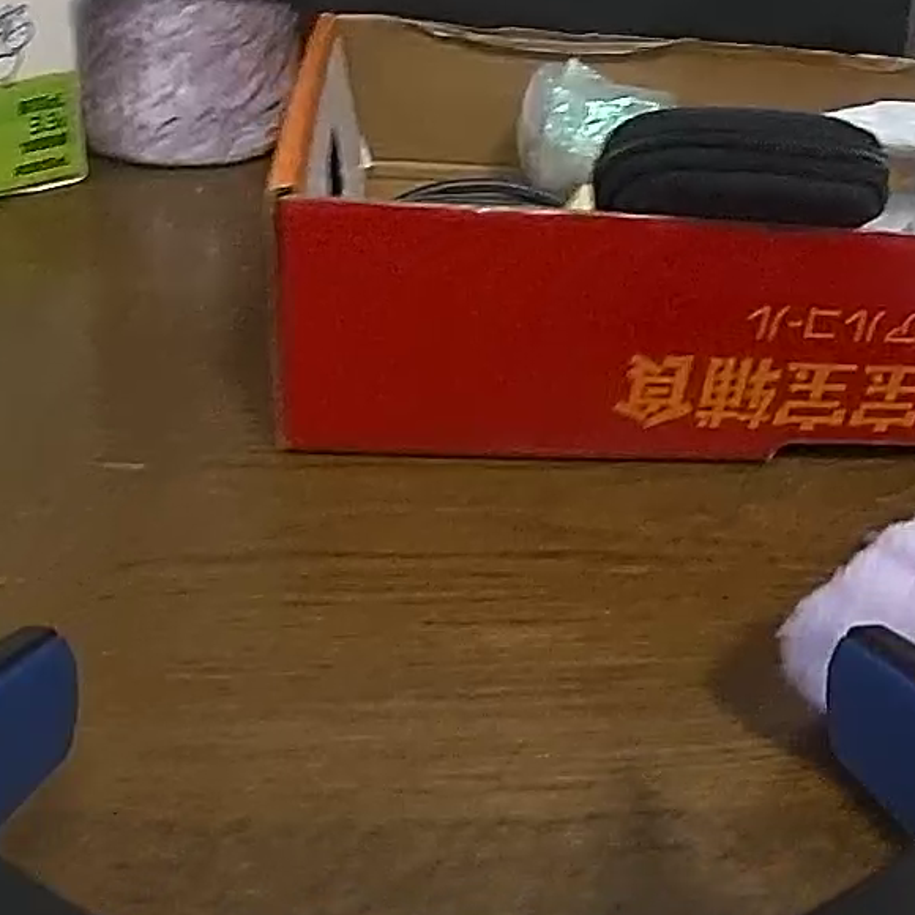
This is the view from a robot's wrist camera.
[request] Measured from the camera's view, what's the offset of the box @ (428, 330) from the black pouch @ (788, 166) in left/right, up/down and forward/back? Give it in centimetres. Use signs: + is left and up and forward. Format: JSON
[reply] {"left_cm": 8.3, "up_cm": -3.8, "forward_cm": 2.4}
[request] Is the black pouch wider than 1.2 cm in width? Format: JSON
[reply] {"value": true}
